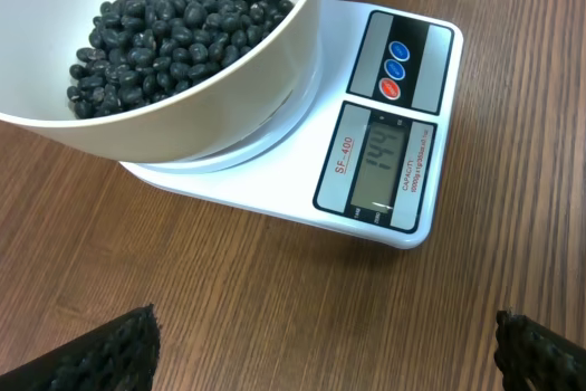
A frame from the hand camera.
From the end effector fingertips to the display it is 10.8 cm.
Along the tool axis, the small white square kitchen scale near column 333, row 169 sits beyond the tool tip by 11.4 cm.
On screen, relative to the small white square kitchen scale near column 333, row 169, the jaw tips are lower.
